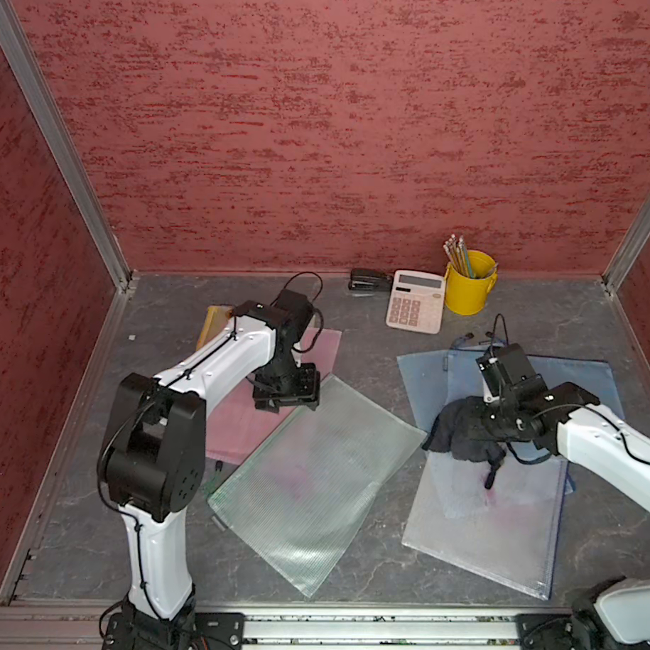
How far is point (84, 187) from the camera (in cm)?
105.0
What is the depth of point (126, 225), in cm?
116.2
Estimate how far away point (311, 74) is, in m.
0.884
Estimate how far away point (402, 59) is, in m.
0.864
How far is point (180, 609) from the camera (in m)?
0.652
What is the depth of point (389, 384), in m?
1.043
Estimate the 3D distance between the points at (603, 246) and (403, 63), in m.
0.660
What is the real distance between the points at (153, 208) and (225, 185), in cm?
18.1
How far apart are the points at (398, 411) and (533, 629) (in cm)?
41.1
